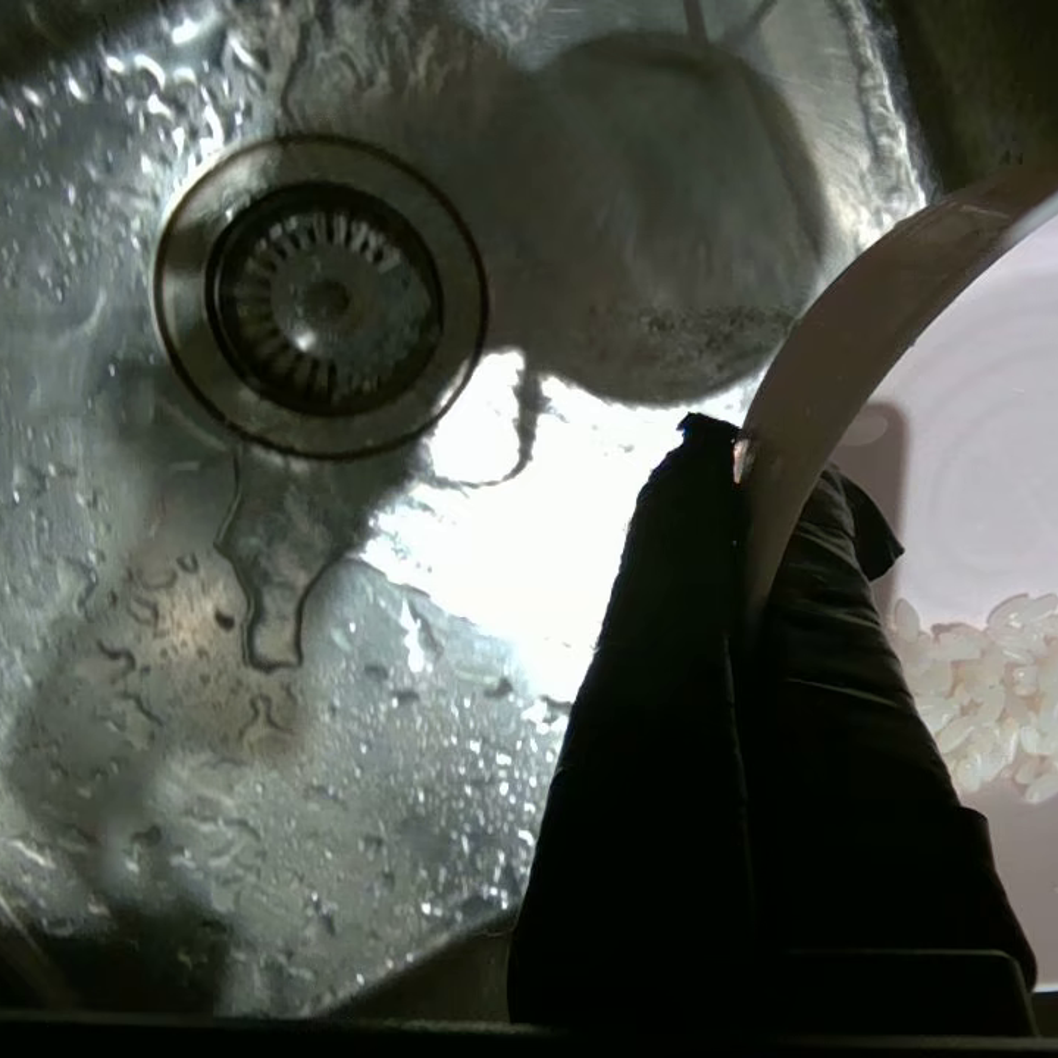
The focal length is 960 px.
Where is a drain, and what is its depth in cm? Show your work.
Position in the image: (319, 284)
Edge pixels: (155, 297), (484, 297)
Span in the image = 484 − 155 = 329 px
Real span ≈ 11.9 cm
Depth = focal length × real span / span in the image = 960 × 11.9 / 329 = 34.7 cm
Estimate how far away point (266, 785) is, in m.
0.40
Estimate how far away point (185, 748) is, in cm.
38.9
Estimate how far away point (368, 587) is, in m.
0.39
